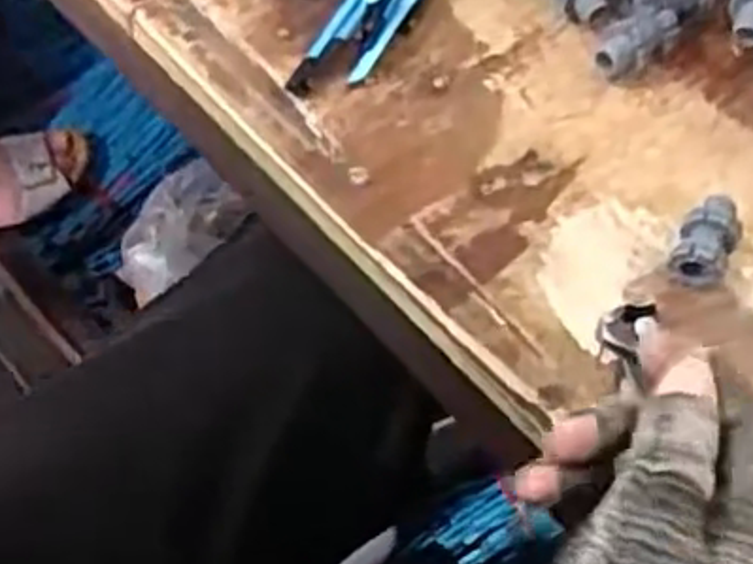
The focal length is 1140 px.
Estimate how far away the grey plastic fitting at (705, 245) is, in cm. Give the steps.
Opposite edges: (728, 195), (688, 285)
Physical size ≈ 4.0 cm
Size in the image = √((728 - 688)² + (285 - 195)²) = 98 px
Distance = focal length · physical size / size in the image = 1140 · 4.0 / 98 = 46.5 cm
